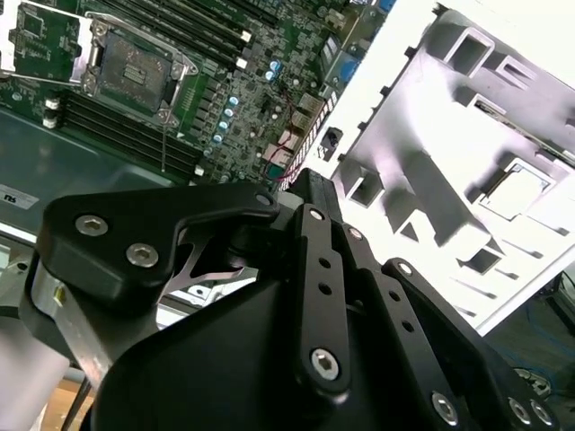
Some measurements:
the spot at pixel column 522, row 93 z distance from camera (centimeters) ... 33.6
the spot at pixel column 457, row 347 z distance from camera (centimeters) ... 9.6
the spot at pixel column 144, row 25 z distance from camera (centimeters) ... 30.4
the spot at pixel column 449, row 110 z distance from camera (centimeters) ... 34.7
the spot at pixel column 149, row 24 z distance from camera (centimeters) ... 30.3
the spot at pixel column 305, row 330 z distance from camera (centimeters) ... 7.0
